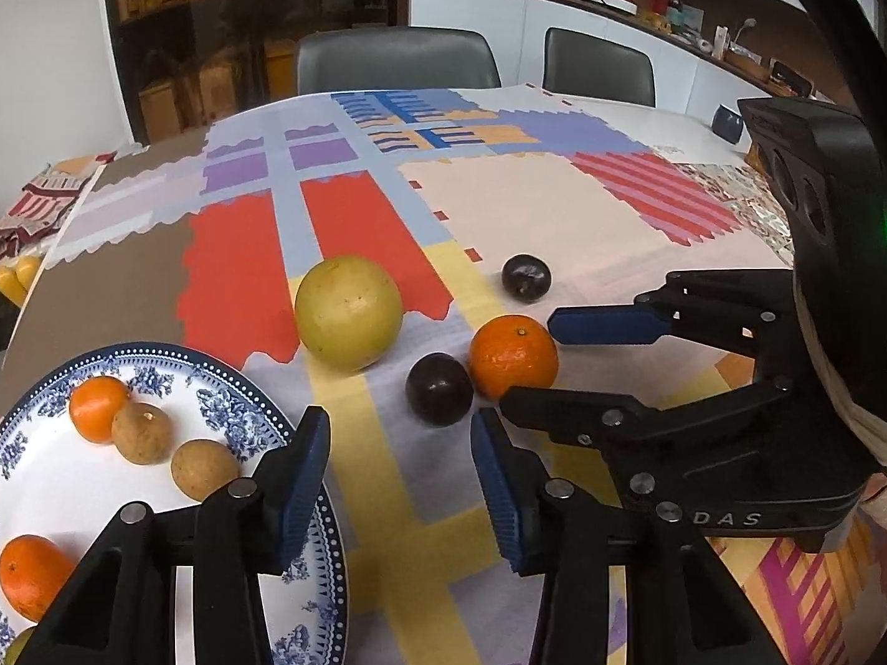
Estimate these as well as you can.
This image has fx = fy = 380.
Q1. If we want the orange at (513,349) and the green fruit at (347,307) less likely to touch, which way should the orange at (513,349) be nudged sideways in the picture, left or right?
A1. right

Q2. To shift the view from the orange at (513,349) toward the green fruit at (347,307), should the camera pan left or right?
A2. left

